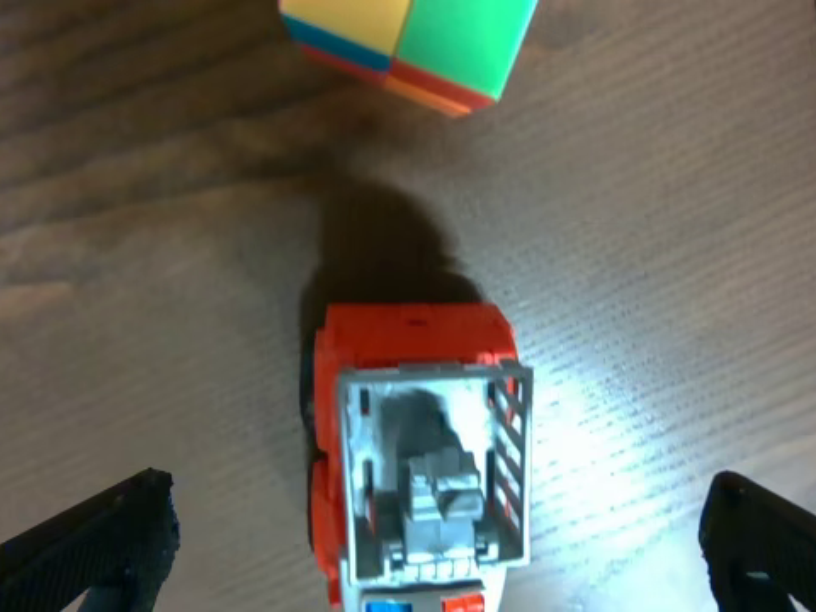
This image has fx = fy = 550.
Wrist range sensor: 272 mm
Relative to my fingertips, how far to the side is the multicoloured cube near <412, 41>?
0.003 metres left, roughly.
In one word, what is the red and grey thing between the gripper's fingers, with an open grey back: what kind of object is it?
Toy
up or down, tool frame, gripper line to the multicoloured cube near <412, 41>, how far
Approximately 0.071 metres up.
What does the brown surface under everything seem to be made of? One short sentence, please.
It seems to be made of wood.
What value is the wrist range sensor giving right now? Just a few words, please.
It reads 272 mm.
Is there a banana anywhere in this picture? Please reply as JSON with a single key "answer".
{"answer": "no"}
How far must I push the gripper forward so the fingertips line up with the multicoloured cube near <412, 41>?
About 0.057 metres along the axis.
